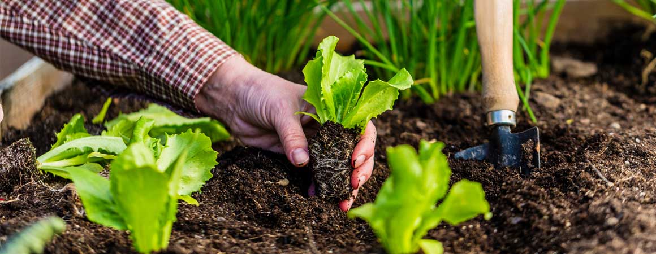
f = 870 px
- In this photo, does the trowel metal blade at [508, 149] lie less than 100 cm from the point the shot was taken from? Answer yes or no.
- yes
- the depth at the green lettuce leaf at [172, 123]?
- Roughly 89.3 cm from the viewpoint.
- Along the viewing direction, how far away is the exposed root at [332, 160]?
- It's about 75.9 cm away.
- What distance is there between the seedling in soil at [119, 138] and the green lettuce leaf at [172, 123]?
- Estimated: 11.0 cm.
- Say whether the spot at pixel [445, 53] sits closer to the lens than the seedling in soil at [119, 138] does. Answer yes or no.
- no
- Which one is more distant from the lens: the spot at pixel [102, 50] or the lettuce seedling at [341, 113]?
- That's the spot at pixel [102, 50].
